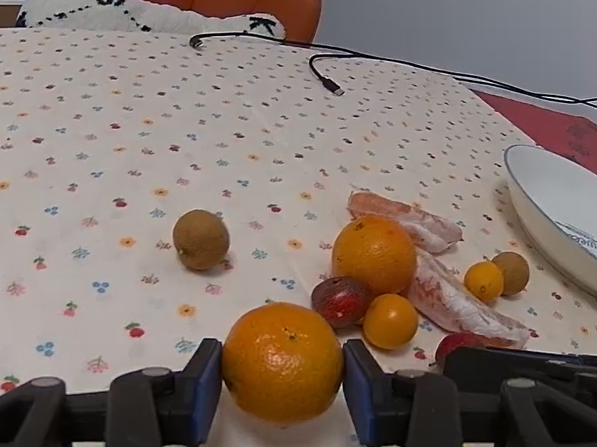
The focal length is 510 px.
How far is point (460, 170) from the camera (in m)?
0.426
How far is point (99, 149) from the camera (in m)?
0.293
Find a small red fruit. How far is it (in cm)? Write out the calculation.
Position in the image: (341, 300)
Edges: (321, 281), (361, 318)
Span in pixels = sqrt((361 - 321)^2 + (318 - 281)^2) = 54 px
Actual span ≈ 2.4 cm
Depth = focal length * actual span / span in pixels = 510 * 2.4 / 54 = 22.7 cm
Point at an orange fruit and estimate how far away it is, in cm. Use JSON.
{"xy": [280, 352], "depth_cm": 14.0}
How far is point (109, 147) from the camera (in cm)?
29.8
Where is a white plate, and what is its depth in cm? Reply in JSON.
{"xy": [581, 223], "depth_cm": 40.6}
